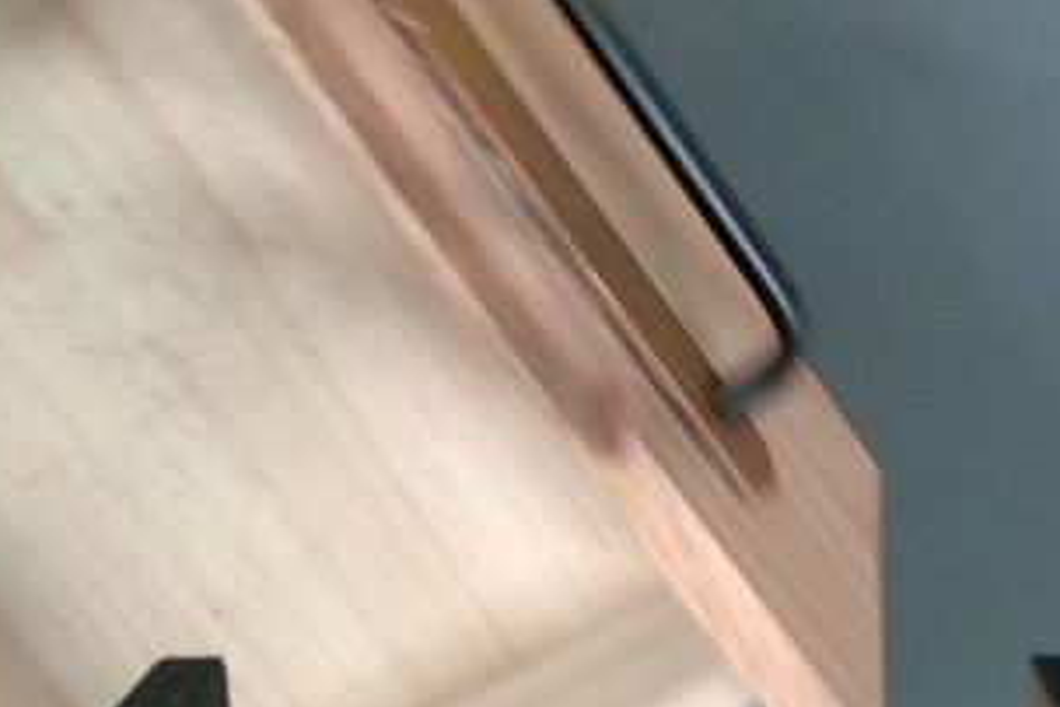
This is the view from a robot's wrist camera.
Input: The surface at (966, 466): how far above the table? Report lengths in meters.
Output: 0.000 m
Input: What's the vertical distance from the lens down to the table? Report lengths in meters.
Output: 0.547 m
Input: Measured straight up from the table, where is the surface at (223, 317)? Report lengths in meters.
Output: 0.224 m
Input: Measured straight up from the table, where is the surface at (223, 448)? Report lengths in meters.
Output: 0.224 m
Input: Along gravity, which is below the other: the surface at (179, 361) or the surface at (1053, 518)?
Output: The surface at (1053, 518)
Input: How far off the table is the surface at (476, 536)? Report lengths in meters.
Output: 0.221 m
